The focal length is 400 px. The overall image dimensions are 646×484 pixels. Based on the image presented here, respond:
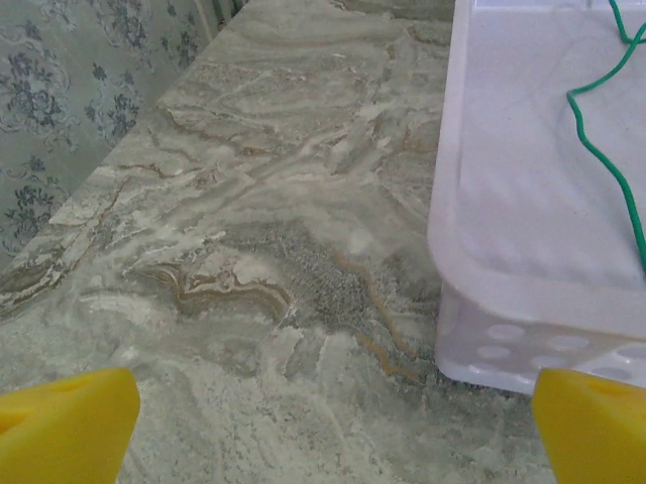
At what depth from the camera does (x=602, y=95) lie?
235mm

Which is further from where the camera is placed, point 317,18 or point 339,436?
point 317,18

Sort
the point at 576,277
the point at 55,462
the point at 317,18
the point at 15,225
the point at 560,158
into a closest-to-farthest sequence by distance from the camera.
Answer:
the point at 55,462 → the point at 576,277 → the point at 560,158 → the point at 15,225 → the point at 317,18

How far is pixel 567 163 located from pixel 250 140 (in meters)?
0.182

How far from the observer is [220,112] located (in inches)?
10.87

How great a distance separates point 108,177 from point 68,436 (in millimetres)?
209

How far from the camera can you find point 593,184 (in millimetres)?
194

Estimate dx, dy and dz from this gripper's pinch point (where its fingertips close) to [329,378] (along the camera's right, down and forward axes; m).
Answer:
(-0.001, 0.018, 0.060)

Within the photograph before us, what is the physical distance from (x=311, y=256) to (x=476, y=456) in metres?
0.105

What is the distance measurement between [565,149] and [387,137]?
9.7cm

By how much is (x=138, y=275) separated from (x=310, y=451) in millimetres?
119

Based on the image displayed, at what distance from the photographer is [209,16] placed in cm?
42.4

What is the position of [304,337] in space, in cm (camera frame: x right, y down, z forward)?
(-1.0, 3.9, 16.5)

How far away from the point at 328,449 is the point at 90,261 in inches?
6.05

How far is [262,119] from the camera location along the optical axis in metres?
0.265

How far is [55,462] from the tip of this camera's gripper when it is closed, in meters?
0.055

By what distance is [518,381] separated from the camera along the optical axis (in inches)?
4.93

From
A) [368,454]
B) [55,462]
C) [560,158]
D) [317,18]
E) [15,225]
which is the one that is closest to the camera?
[55,462]

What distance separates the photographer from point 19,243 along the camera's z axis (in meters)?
0.276

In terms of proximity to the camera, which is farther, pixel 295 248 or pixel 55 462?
pixel 295 248

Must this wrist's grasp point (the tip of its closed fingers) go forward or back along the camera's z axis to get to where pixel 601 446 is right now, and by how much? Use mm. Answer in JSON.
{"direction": "back", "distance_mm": 21}

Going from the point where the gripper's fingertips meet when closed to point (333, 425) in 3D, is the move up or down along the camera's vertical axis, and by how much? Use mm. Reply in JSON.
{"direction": "down", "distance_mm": 31}

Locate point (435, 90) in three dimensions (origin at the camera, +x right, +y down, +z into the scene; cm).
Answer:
(7.2, -10.2, 26.3)

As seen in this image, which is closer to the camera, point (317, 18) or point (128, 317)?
point (128, 317)

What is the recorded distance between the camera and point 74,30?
28.8 cm

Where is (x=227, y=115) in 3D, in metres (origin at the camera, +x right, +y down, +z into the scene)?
(-0.069, -0.088, 0.272)

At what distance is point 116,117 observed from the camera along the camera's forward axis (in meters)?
0.337
